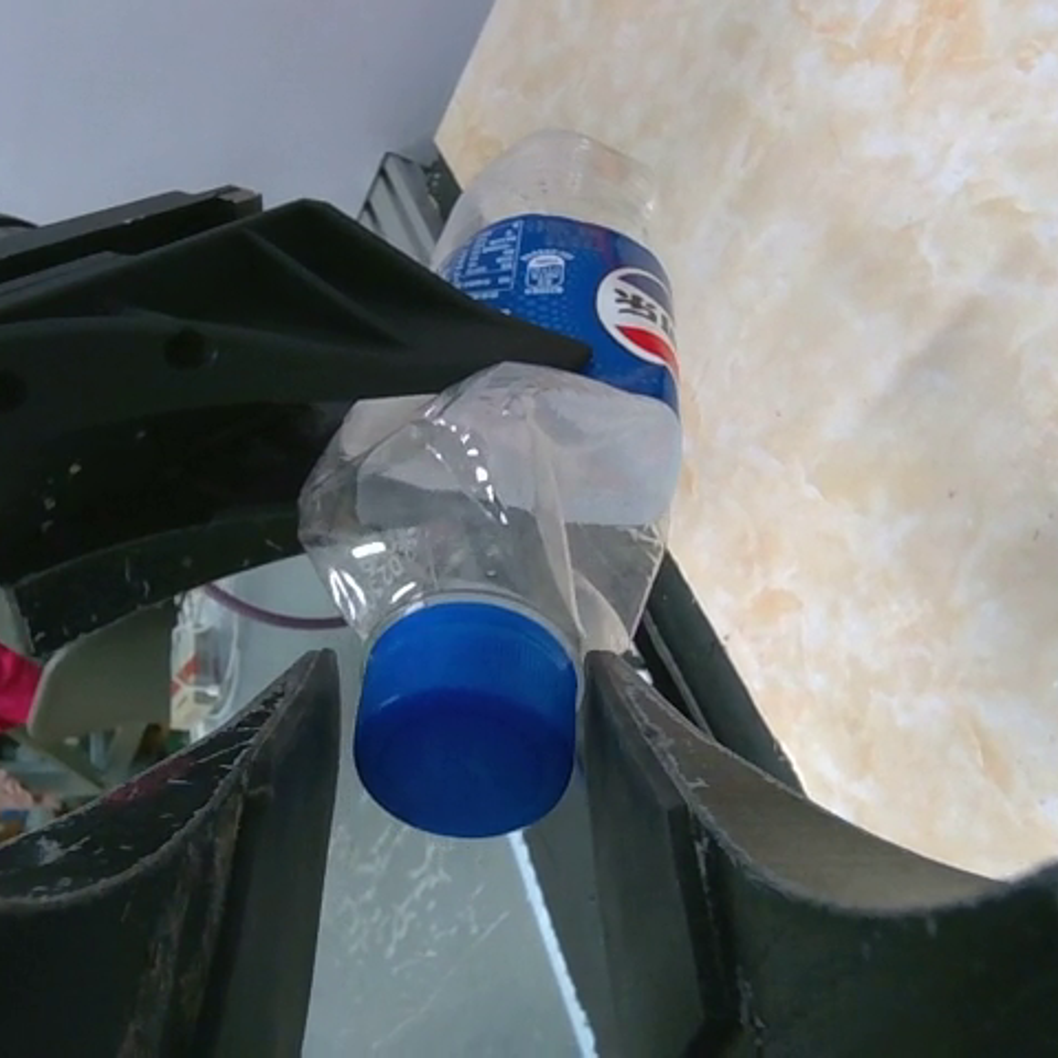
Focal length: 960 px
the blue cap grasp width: 2.9 centimeters.
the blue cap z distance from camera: 12.4 centimeters.
